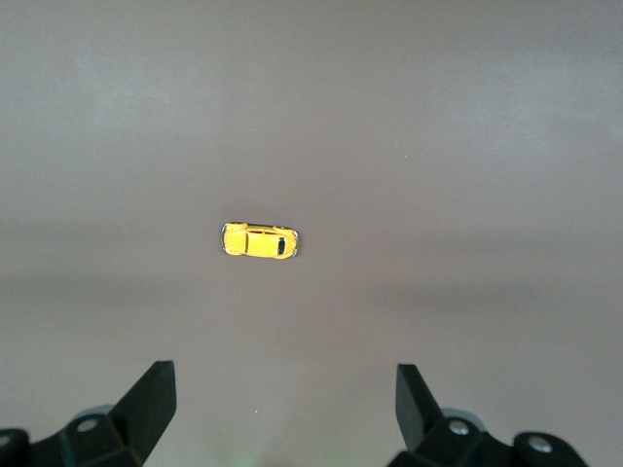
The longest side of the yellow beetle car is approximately 11 centimeters.
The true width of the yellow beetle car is 4 centimeters.
